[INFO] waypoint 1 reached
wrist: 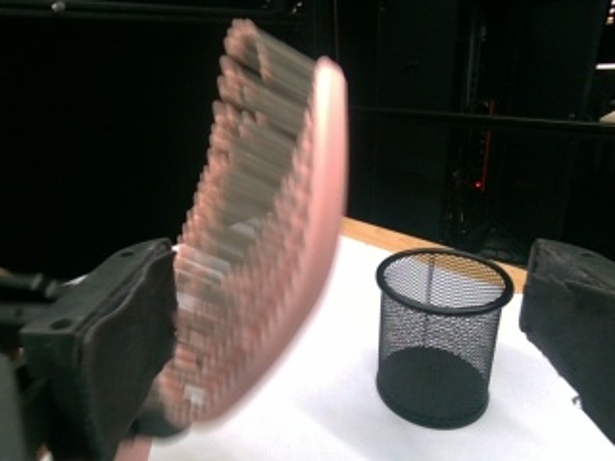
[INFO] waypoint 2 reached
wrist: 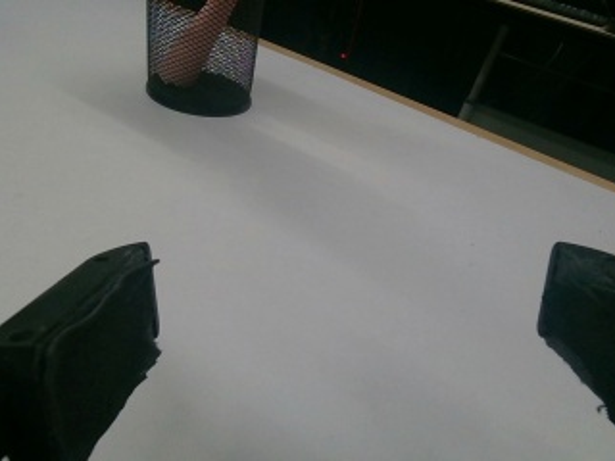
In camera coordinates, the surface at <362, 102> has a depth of 41.9 centimeters.
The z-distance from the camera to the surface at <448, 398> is 15.8 centimeters.
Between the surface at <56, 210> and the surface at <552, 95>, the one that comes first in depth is the surface at <56, 210>.
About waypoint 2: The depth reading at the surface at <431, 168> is 32.5 centimeters.
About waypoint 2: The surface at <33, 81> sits 30.0 centimeters from the camera.
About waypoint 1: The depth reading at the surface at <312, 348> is 37.0 centimeters.
